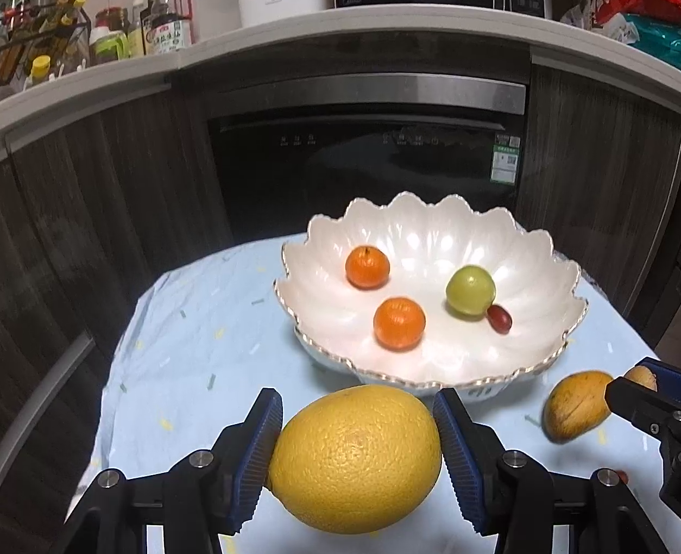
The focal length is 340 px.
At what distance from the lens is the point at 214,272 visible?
1.385ft

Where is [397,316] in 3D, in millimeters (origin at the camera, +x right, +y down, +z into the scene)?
(47, 33, 274)

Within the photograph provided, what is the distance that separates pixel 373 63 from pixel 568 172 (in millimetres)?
368

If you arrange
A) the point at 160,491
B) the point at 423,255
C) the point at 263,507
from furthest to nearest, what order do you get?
the point at 423,255, the point at 263,507, the point at 160,491

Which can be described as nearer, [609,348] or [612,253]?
[609,348]

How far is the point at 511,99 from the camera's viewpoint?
0.42m

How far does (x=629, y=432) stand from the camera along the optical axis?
0.18 m

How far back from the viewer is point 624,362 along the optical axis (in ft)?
0.77

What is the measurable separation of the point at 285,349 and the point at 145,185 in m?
0.46

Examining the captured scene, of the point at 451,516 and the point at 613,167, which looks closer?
the point at 451,516

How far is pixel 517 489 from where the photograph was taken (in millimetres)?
56

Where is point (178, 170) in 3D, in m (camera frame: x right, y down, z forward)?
(-0.333, -0.224, 0.608)

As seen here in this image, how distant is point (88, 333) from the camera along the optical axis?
1.433ft

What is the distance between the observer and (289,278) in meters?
0.30

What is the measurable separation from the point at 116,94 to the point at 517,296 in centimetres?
66.8

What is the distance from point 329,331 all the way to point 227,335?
4.36 inches

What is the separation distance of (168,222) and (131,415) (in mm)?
462

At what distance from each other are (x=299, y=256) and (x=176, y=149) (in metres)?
0.46

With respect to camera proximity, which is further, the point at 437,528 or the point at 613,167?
the point at 613,167

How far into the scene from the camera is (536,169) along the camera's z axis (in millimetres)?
472

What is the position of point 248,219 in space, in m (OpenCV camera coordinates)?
(-0.205, -0.129, 0.719)

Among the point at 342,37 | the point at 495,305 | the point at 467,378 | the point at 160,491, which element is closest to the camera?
the point at 160,491

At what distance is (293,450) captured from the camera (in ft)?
0.28
